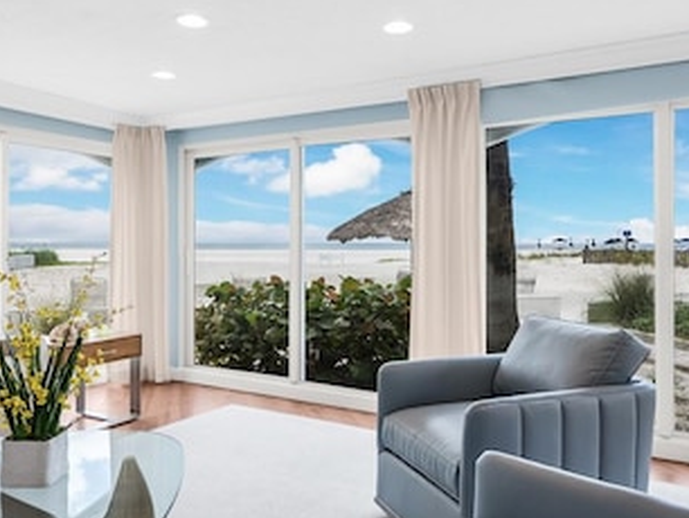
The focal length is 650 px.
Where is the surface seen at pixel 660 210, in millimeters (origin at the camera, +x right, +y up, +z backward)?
(1780, 269, -3749)

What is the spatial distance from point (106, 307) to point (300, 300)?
5.63ft

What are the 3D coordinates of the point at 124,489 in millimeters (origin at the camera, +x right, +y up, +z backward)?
(-730, -766, -2100)

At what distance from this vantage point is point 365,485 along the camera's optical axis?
10.3 feet

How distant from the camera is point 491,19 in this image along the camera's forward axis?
127 inches

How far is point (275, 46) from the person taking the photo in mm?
3626

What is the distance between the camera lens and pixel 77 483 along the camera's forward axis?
2.14m

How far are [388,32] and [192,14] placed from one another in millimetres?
1001

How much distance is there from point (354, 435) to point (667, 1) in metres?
2.81

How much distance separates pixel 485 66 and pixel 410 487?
2643 millimetres

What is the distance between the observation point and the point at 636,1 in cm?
299

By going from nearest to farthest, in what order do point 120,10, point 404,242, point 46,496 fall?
point 46,496, point 120,10, point 404,242

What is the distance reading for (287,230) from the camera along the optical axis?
5.21 m

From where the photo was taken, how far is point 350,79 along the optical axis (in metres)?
4.38

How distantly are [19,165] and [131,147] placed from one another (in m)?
0.93

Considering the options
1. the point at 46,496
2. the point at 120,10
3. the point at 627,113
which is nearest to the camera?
the point at 46,496

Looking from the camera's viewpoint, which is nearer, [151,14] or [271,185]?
[151,14]

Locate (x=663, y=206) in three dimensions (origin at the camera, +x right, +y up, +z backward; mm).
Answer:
(1789, 294, -3742)

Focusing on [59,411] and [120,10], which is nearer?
[59,411]

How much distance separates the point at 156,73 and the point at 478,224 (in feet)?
7.42

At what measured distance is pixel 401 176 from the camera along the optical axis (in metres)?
4.75

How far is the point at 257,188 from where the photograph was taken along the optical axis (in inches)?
211

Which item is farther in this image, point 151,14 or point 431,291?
point 431,291
